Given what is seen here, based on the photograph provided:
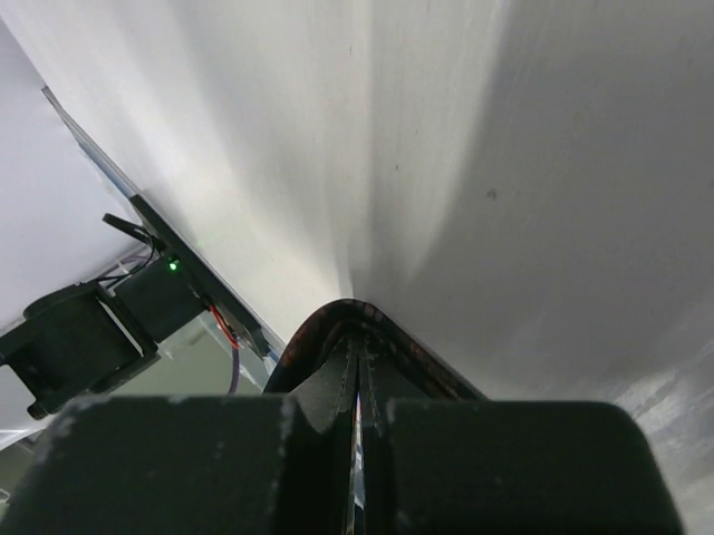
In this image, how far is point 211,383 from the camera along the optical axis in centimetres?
95.9

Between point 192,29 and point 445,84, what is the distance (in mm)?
94

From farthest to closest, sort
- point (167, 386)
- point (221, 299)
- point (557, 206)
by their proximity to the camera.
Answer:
point (167, 386) → point (221, 299) → point (557, 206)

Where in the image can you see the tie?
(421, 357)

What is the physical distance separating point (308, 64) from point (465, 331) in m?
0.071

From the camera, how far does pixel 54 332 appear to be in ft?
1.060

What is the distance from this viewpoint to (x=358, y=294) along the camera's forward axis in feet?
0.487

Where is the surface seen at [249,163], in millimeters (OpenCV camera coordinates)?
(-40, -40, 154)

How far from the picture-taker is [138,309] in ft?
1.190

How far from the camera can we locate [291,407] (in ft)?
0.118

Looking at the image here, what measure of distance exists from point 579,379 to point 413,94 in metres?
0.063

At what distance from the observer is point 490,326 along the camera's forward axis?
0.098m

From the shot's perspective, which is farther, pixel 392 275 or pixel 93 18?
pixel 93 18

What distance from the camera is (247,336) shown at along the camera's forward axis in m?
0.376

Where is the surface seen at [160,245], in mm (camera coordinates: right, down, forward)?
(-194, -29, 415)

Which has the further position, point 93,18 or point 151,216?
point 151,216

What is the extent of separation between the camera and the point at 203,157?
0.195 m
